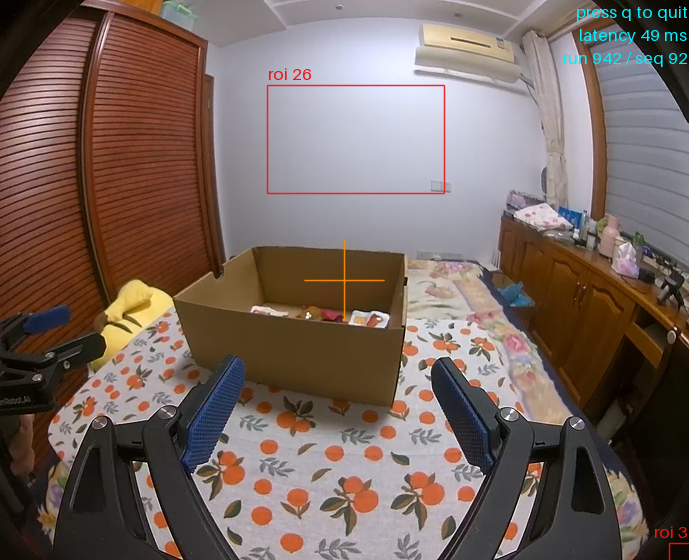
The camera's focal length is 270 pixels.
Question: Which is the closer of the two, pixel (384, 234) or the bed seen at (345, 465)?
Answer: the bed seen at (345, 465)

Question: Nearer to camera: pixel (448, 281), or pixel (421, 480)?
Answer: pixel (421, 480)

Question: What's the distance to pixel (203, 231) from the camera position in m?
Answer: approximately 1.25 meters

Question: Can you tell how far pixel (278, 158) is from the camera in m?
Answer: approximately 1.97 meters

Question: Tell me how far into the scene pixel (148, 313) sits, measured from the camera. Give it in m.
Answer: approximately 0.64 meters

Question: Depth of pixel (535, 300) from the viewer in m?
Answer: approximately 1.40 meters

